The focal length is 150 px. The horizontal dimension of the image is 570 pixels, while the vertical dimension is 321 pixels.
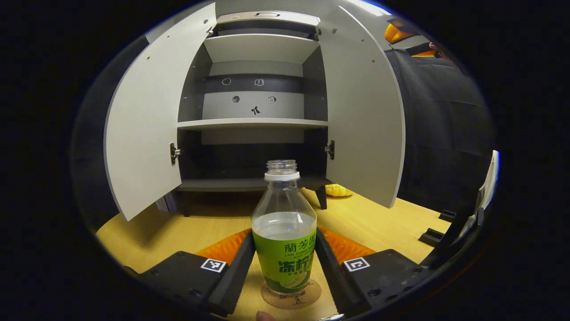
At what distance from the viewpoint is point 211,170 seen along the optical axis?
1.691ft

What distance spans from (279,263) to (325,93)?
0.535m

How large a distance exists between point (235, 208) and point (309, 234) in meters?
0.424

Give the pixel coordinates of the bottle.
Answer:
[283, 232]

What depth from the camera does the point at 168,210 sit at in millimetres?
363

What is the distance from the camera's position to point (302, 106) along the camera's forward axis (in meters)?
0.664

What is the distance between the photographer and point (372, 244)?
9.83 inches

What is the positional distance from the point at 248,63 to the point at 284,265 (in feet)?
2.784

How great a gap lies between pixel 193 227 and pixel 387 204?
490 millimetres

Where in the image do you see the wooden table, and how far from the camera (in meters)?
(378, 223), 0.331 meters

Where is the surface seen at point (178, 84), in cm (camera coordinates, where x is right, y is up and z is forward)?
(-30.3, 25.7, 26.2)

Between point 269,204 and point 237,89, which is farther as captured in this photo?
point 237,89

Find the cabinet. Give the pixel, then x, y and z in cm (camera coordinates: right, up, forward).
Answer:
(262, 107), at (-9.8, 29.6, 62.0)

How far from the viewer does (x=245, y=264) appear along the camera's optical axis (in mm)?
84

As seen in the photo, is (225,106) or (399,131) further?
(225,106)

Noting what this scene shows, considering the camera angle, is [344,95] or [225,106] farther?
[225,106]

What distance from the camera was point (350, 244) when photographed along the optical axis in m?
0.092

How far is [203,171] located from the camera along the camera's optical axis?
1.624ft

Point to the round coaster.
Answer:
(291, 296)

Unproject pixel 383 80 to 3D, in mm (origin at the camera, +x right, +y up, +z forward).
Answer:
(198, 187, 184)

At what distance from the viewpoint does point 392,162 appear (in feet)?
0.657
